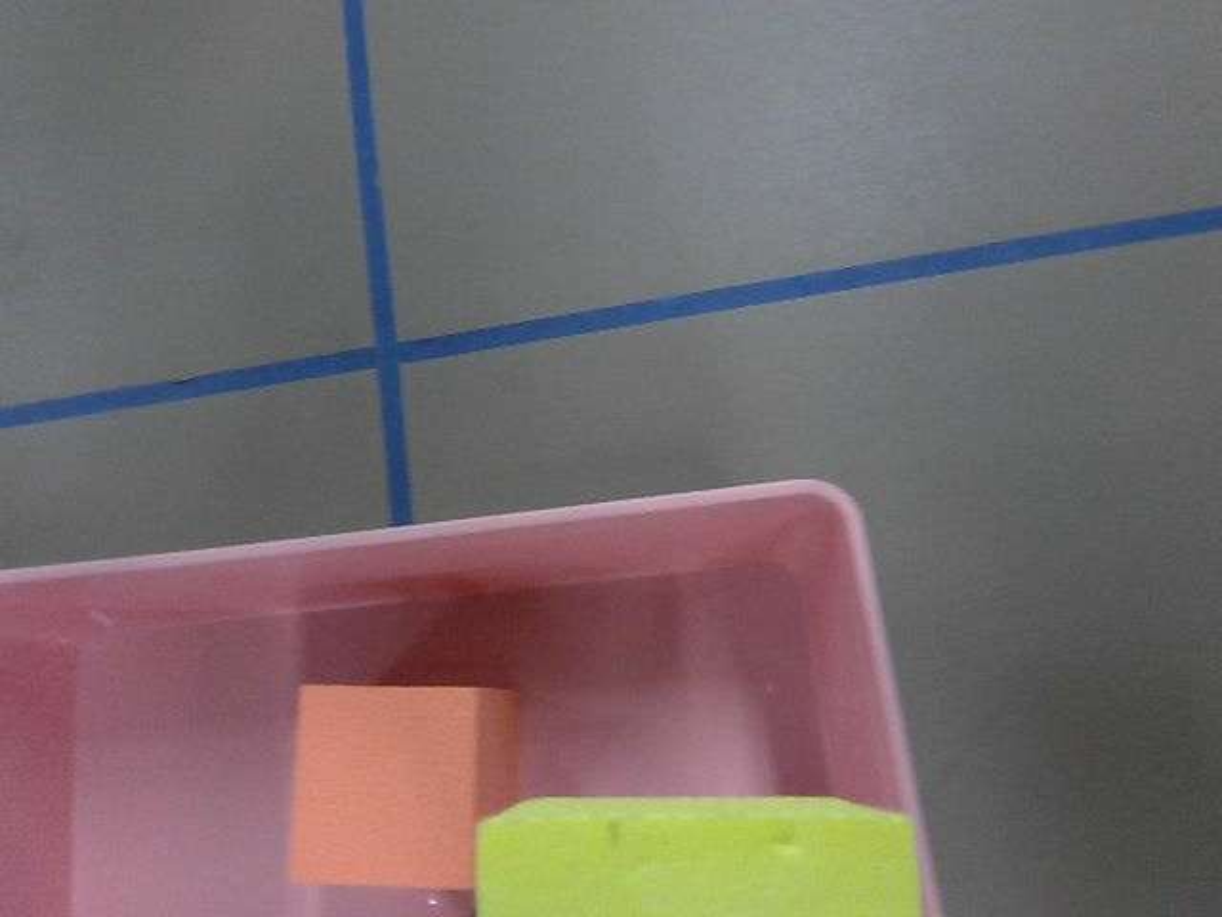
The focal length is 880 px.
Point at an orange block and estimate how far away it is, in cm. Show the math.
Location: (401, 765)
Endpoints: (297, 782), (516, 790)
Apparent size = √((516 − 297)² + (790 − 782)²) = 219 px
Actual size ≈ 7.8 cm
Depth = focal length × actual size / apparent size = 880 × 7.8 / 219 = 31.3 cm
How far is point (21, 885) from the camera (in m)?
0.33
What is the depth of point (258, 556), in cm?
27.4
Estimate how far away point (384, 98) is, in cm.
42.2
